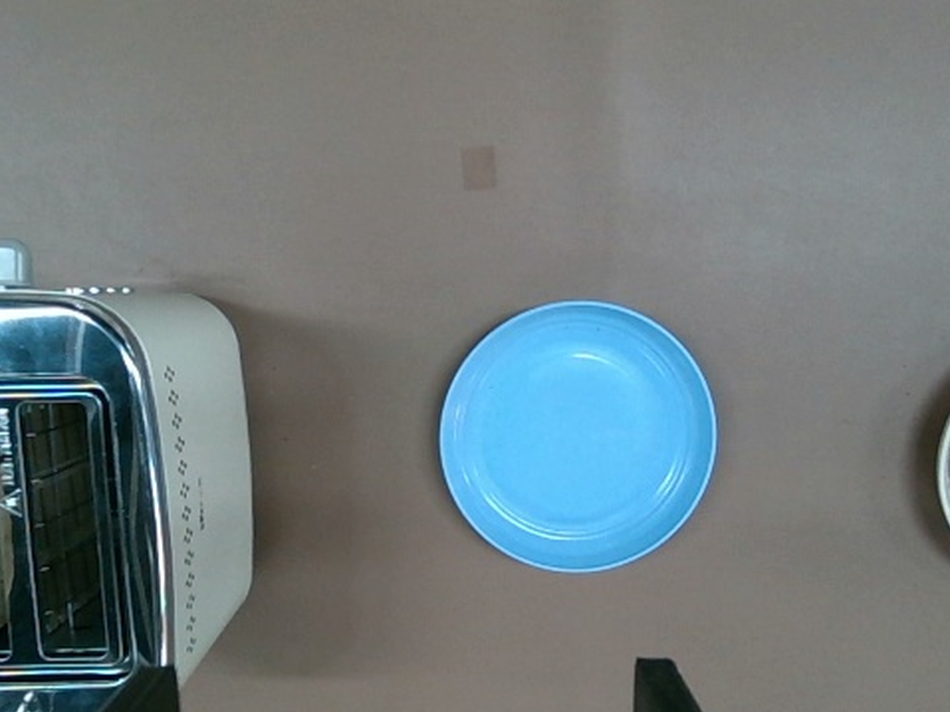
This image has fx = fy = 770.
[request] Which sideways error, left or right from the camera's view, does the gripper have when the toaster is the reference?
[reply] right
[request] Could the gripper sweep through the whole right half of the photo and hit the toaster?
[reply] no
